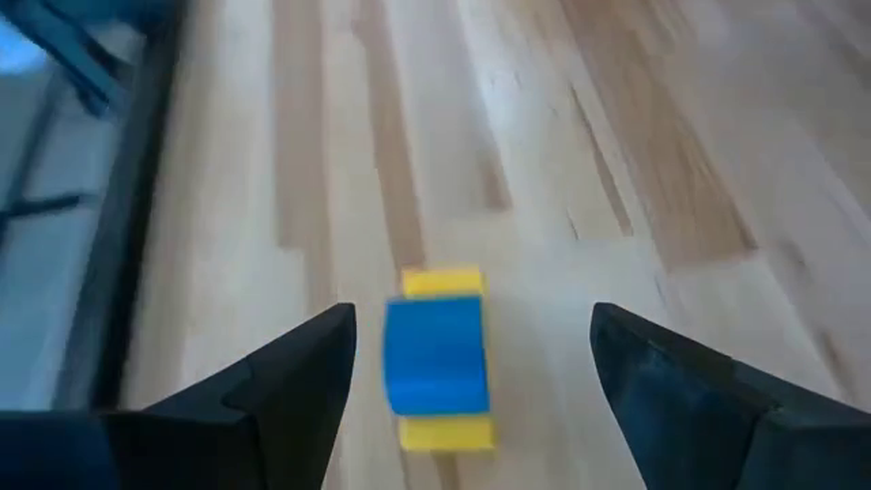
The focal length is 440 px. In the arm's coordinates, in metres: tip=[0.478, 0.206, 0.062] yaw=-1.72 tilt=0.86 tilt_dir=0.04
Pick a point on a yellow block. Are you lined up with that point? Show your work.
Yellow block: pixel (464, 433)
Where the gripper would land, going straight down: (487, 346)
Error right in the image ≈ -0.011 m
Error up in the image ≈ -0.021 m
Image right, in the arm's axes = (cos(yaw), sin(yaw)) = (cos(-1.72), sin(-1.72)) = (-0.149, -0.989)
Image up, in the arm's axes = (-sin(yaw), cos(yaw)) = (0.989, -0.149)
Move = error right × image right + error up × image up = -0.011 × (-0.149, -0.989) + (-0.021) × (0.989, -0.149) = (-0.019, 0.014) m
Goal = tip + move = (0.478, 0.206) + (-0.019, 0.014) = (0.459, 0.220) m
Distance to move = √((-0.019)² + 0.014²) = 0.024 m
Lined up (within 0.02 m)? 0.024 ≥ 0.02, so no
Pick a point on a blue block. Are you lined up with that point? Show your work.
Blue block: pixel (433, 332)
Where the gripper would land, going straight down: (487, 346)
Error right in the image ≈ -0.015 m
Error up in the image ≈ 0.005 m
Image right, in the arm's axes = (cos(yaw), sin(yaw)) = (cos(-1.72), sin(-1.72)) = (-0.149, -0.989)
Image up, in the arm's axes = (-sin(yaw), cos(yaw)) = (0.989, -0.149)
Move = error right × image right + error up × image up = -0.015 × (-0.149, -0.989) + 0.005 × (0.989, -0.149) = (0.007, 0.014) m
Goal = tip + move = (0.478, 0.206) + (0.007, 0.014) = (0.485, 0.220) m
Distance to move = √(0.007² + 0.014²) = 0.016 m
Lined up (within 0.02 m)? 0.016 < 0.02, so yes
